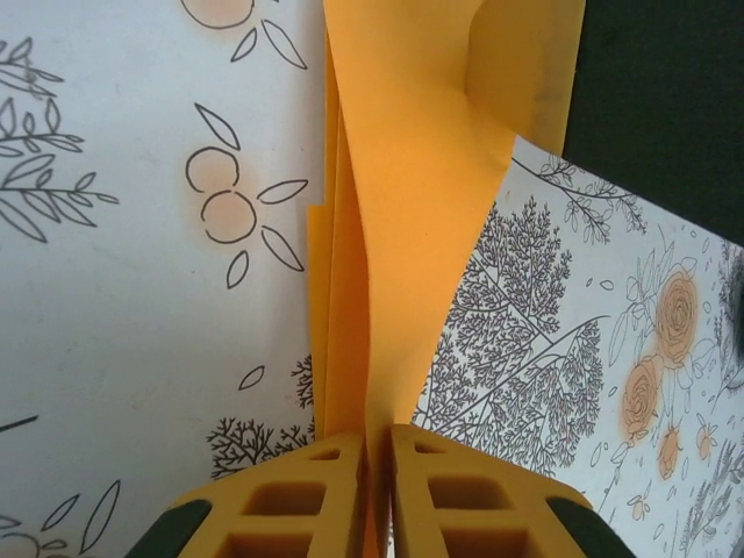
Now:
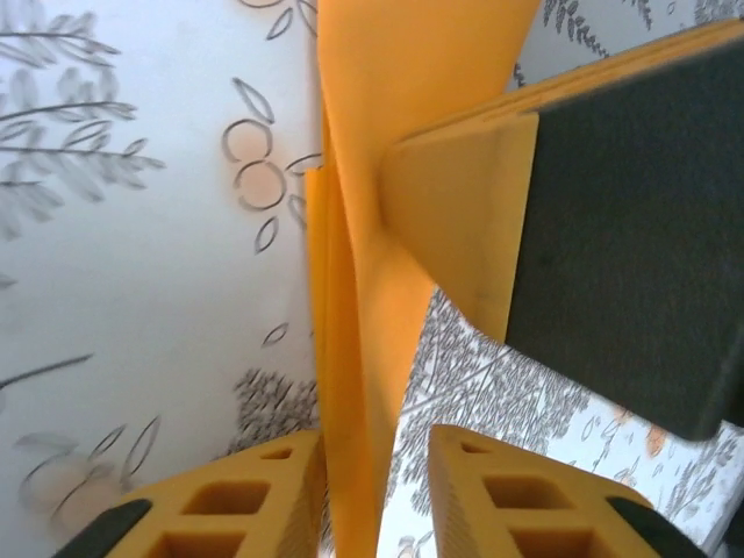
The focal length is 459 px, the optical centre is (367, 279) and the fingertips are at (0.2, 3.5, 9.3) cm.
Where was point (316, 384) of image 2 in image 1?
[300, 429]
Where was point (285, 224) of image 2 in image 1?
[257, 258]
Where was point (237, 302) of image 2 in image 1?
[207, 346]
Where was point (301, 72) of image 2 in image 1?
[270, 95]
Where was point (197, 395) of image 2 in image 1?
[163, 452]
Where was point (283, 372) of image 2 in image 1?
[261, 420]
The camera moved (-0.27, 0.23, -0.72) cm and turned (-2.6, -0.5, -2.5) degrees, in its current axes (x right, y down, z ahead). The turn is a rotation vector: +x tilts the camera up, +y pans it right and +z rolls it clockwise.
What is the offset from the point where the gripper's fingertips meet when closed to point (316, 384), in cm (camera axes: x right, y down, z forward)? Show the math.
In image 1: (300, 429)
Lens distortion: small
With the camera's turn undone = (300, 429) rotated by (2.6, 0.5, 2.5) degrees = (299, 403)
Parallax in y = 403 - 384 = 19 px
Pixels from centre = 403 - 279 = 124 px
Depth = (focal length * move down - pixels from centre * move ahead) / parallax = (459 * 0.23 - 124 * (-0.72)) / 19 = (105.57 - (-89.28)) / 19 = 194.85 / 19 = 10.3 cm
Right of the camera = (x - centre x) * depth / focal length = (316 - 367) * 10.3 / 459 = -1.1 cm
Down from the camera = (y - centre y) * depth / focal length = (384 - 279) * 10.3 / 459 = 2.4 cm
Offset = (right, down, depth) - fingertips = (-1.1, 2.4, 10.3) - (0.2, 3.5, 9.3) = (-1.3, -1.1, 1.0) cm
Between the fingers? maybe
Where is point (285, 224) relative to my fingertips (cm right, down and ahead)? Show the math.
In image 1: (257, 258)
Lens distortion: small
With the camera's turn undone = (257, 258) rotated by (2.6, 0.5, 2.5) degrees = (262, 232)
Parallax in x = 262 - 285 = -23 px
Pixels from centre = 262 - 367 = -105 px
Depth = (focal length * move right - pixels from centre * move ahead) / parallax = (459 * (-0.27) - (-105) * (-0.72)) / (-23) = (-123.93 - 75.6) / (-23) = -199.53 / (-23) = 8.7 cm
Right of the camera = (x - centre x) * depth / focal length = (285 - 367) * 8.7 / 459 = -1.6 cm
Down from the camera = (y - centre y) * depth / focal length = (224 - 279) * 8.7 / 459 = -1.0 cm
Offset = (right, down, depth) - fingertips = (-1.6, -1.0, 8.7) - (0.2, 3.5, 9.3) = (-1.8, -4.5, -0.6) cm
Between the fingers? no
